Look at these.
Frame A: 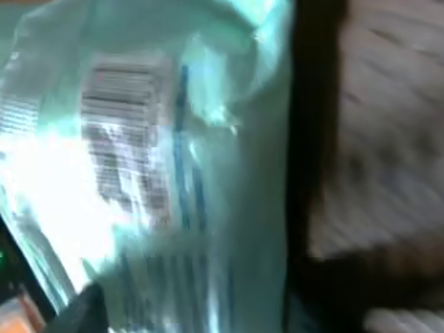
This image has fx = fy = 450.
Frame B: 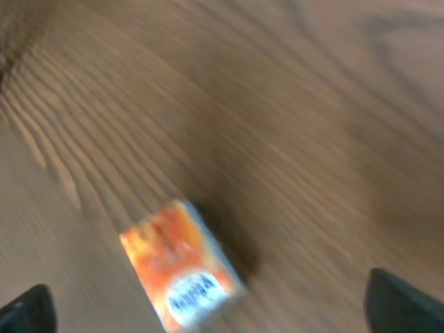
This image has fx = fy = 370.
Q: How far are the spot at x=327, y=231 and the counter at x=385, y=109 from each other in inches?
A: 3.5 inches
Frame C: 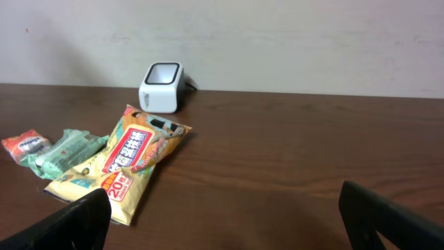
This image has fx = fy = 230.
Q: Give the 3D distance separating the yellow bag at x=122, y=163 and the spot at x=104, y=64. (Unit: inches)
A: 17.8 inches
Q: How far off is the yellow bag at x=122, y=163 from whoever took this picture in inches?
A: 12.2 inches
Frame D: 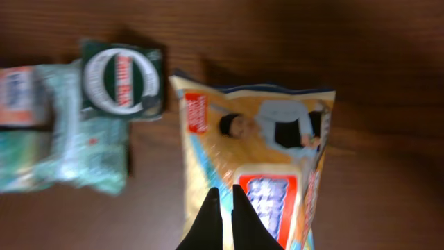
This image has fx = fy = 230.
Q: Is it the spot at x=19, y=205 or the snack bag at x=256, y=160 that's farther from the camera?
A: the spot at x=19, y=205
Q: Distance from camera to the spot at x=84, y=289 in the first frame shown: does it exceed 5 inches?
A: no
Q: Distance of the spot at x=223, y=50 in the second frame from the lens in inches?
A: 11.9 inches
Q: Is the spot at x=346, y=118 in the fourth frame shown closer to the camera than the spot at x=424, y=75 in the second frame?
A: yes
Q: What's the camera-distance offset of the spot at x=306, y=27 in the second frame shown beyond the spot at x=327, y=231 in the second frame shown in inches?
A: 2.1 inches
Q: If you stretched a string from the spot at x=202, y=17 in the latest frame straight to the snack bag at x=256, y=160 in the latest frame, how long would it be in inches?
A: 6.2 inches
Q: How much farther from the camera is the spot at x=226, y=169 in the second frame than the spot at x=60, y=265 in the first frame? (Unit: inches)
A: 6.8 inches
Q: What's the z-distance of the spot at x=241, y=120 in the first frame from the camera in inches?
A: 2.7 inches
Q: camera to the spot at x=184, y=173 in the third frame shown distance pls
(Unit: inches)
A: 13.7 inches
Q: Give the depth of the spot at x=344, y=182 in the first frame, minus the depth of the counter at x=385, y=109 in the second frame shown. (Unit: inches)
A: -7.0 inches
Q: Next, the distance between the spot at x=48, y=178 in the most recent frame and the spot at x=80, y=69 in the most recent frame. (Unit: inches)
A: 3.7 inches
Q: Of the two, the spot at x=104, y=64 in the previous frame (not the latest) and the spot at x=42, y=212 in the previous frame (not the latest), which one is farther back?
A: the spot at x=104, y=64 in the previous frame (not the latest)
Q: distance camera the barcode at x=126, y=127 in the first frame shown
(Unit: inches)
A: 2.8 inches
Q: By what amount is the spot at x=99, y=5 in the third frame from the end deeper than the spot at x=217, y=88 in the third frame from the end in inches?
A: 2.9 inches
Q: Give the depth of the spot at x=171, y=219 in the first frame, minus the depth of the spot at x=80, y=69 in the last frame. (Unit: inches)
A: -4.1 inches
